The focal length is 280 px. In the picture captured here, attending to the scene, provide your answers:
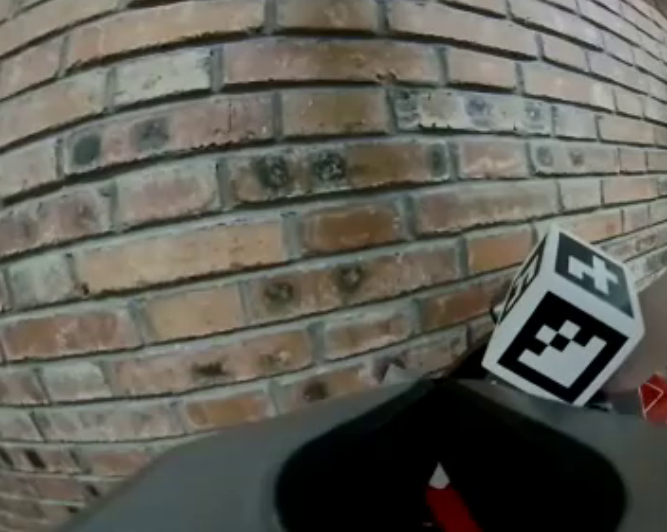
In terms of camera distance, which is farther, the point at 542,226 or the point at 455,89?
the point at 542,226

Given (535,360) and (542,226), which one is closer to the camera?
(535,360)

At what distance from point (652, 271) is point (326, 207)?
2.333ft

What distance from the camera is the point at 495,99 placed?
0.286 meters

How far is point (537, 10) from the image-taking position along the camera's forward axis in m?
0.259

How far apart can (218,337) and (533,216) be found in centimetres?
41.7

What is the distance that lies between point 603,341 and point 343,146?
0.912ft

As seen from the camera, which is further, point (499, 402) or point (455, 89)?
point (455, 89)

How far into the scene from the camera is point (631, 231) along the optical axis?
351 mm

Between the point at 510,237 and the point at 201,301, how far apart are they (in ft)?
1.224

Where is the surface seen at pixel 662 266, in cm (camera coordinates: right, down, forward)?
(75.0, 1.6, 38.3)

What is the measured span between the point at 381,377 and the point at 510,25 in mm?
512

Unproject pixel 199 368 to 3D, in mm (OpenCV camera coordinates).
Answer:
(-150, 111, 316)

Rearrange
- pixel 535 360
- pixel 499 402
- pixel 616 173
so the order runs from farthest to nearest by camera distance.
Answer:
pixel 616 173 > pixel 535 360 > pixel 499 402

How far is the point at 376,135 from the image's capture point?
0.937 feet

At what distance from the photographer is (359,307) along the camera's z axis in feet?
1.053

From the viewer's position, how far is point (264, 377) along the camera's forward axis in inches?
12.82

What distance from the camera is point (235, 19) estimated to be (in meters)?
0.249

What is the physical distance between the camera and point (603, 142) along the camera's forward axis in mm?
312

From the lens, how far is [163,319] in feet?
0.992

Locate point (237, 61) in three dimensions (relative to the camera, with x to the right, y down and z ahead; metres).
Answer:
(-0.109, -0.201, 0.260)

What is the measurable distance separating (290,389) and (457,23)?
1.604 feet

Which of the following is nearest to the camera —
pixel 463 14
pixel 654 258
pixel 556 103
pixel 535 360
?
pixel 535 360
